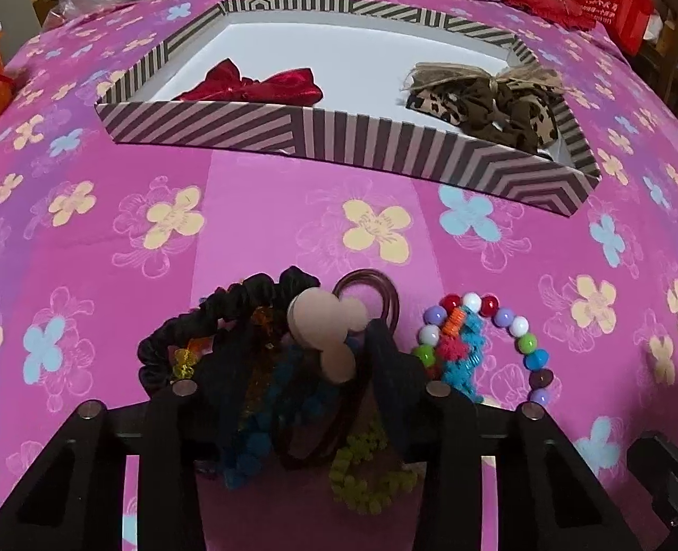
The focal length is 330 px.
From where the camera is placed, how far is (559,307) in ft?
0.475

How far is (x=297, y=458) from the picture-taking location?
112mm

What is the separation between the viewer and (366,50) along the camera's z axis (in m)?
0.251

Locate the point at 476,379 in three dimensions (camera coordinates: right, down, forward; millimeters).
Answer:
(60, 45, 129)

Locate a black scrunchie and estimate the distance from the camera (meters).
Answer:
(218,317), 0.111 meters

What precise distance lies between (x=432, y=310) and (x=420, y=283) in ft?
0.056

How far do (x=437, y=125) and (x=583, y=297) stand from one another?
0.145 meters

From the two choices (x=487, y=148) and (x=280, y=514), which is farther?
(x=487, y=148)

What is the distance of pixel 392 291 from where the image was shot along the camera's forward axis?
0.476 ft

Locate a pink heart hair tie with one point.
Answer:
[324,327]

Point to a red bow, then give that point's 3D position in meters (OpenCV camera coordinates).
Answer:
(254,86), at (-0.052, -0.119, 0.178)

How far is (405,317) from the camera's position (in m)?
0.141

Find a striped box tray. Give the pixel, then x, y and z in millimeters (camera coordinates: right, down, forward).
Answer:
(313, 139), at (-13, -72, 164)

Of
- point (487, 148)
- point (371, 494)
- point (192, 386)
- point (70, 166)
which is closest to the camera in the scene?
point (192, 386)

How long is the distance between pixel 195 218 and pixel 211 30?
252mm

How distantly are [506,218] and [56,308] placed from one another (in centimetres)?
25.8

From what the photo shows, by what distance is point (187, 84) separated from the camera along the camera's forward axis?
0.716 feet

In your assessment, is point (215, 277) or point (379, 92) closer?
point (215, 277)

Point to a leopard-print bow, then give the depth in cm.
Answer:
[489,101], 18.1 cm

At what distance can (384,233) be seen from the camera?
0.525ft

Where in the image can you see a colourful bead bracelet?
(520,333)

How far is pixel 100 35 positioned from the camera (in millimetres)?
324

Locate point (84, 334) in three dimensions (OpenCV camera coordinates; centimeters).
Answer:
(-12.5, 3.2, 12.5)
